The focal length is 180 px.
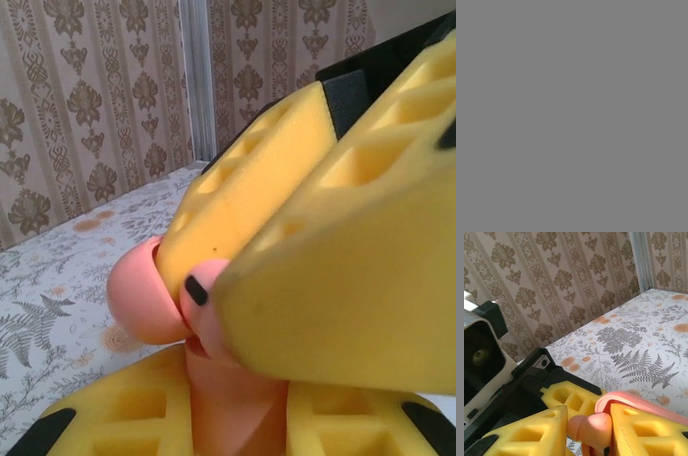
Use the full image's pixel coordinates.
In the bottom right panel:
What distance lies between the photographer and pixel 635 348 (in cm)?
43.4

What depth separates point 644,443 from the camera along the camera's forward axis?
0.06 metres

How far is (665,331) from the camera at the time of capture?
445mm

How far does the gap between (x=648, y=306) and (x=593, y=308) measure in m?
0.22

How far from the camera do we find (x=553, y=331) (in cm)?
69.1

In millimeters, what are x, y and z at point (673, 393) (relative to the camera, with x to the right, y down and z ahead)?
(167, 85, 301)

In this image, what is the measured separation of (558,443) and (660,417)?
0.04 meters

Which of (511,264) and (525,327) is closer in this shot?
(511,264)

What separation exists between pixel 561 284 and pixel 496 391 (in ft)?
1.83

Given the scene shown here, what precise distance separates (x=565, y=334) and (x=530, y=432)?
0.64 meters

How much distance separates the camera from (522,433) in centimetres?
7.1

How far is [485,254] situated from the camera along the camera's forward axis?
0.53 meters

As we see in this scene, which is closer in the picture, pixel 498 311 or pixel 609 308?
pixel 498 311

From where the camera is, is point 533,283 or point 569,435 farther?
point 533,283

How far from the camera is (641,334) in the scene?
0.47m

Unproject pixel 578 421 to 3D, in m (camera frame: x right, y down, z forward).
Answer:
(0.001, 0.036, 0.085)

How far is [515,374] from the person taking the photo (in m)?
0.15
